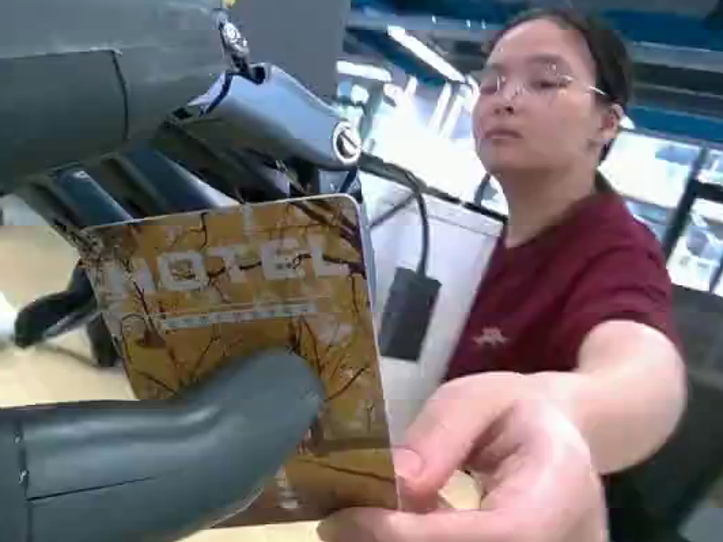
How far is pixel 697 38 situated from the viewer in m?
2.868

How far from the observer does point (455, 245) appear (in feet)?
1.773

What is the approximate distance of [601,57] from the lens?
0.620m

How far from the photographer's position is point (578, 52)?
2.015 feet

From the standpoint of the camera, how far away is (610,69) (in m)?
0.623

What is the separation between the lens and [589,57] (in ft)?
2.026

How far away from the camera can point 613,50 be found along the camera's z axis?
0.622m

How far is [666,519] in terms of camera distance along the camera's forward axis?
2.242 ft

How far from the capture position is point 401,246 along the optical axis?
48.7 centimetres
